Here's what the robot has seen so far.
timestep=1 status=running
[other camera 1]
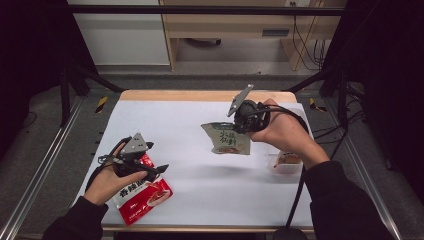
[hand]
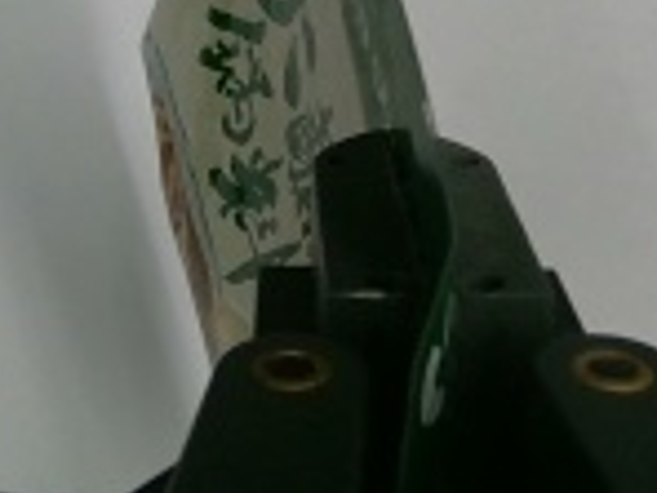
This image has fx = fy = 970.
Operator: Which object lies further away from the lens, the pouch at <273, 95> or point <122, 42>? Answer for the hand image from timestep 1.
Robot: point <122, 42>
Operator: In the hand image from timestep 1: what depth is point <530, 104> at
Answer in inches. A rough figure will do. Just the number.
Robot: 13
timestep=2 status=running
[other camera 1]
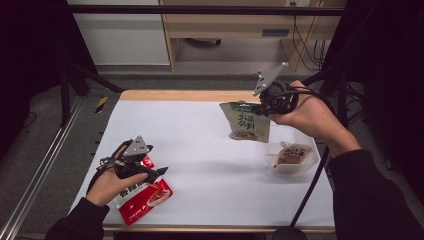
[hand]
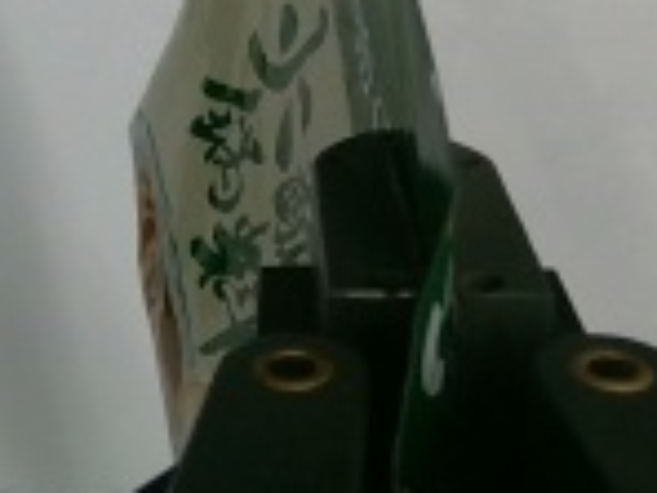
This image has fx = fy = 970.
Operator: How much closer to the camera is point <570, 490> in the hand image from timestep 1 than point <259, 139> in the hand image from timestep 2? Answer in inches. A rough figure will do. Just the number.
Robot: 4
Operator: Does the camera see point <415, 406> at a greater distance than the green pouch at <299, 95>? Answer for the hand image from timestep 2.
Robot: No.
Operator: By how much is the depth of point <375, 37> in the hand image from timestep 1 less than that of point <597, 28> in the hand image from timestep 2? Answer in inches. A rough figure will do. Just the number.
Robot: 13
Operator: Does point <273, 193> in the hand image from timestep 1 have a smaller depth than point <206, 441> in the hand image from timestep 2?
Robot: No.
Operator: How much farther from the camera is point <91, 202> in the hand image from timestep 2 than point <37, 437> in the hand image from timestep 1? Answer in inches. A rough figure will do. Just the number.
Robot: 2
